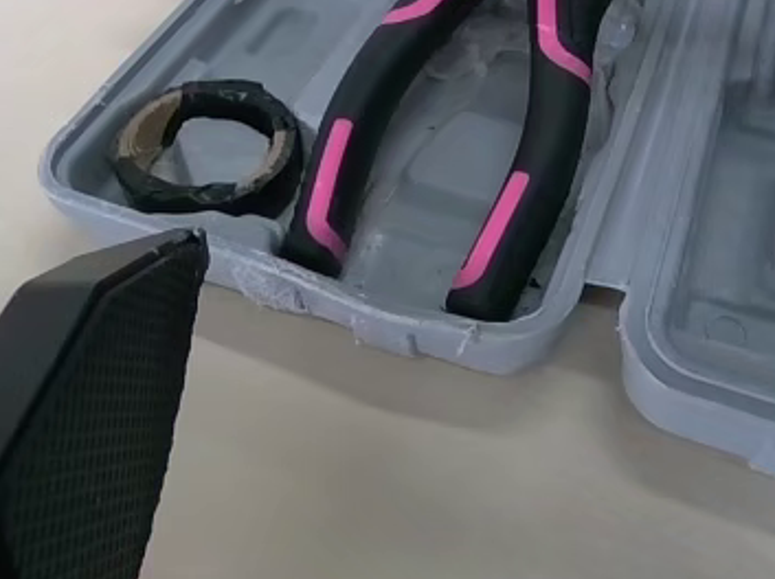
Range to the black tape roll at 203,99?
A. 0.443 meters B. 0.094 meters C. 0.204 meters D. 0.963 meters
C
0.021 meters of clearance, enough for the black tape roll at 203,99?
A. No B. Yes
A
